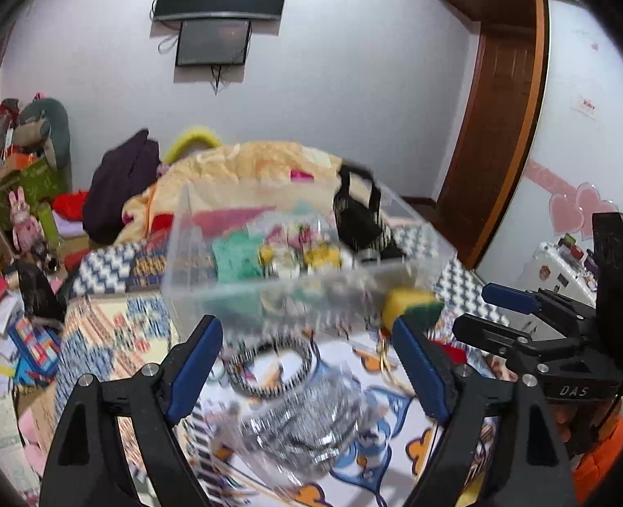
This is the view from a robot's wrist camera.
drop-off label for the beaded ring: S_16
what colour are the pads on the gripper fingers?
dark blue
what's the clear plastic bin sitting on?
a pile of patterned cloths
How much greater is the camera distance to pixel (431, 183) than to pixel (377, 197)? (in inches) Return JSON.
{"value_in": 80.1}
The bin at (300, 249) or the blanket at (245, 166): which one is nearer the camera? Return JSON.
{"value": "bin"}
how far away is the spot at (102, 326) from the camera in this shot
(in inches) Return JSON.
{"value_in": 6.9}
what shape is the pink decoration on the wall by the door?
hearts
Find the real distance, not the image one, between the bin at (300, 249) and the blanket at (245, 166). (in inches) Return JSON.
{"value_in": 24.2}
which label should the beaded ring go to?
the beaded ring should go to S_16.
